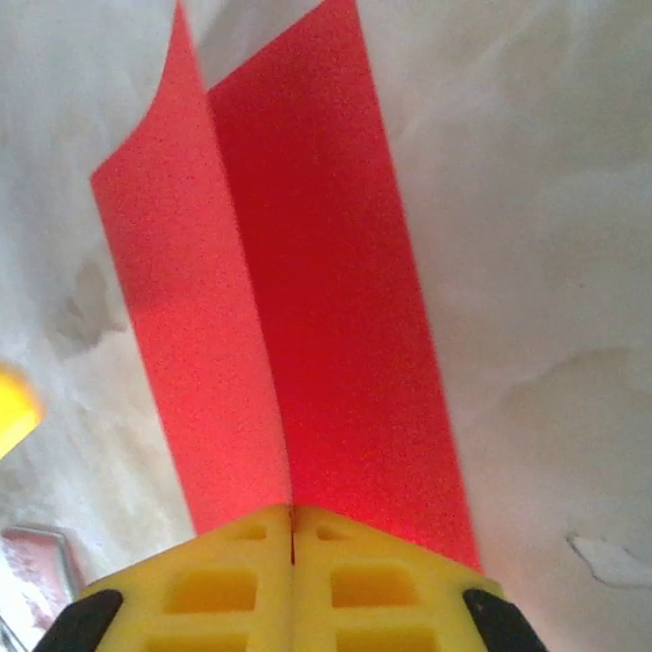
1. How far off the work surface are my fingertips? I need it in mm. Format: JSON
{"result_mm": 19}
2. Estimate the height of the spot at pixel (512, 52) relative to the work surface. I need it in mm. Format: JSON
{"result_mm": 0}
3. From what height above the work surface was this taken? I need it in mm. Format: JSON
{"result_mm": 71}
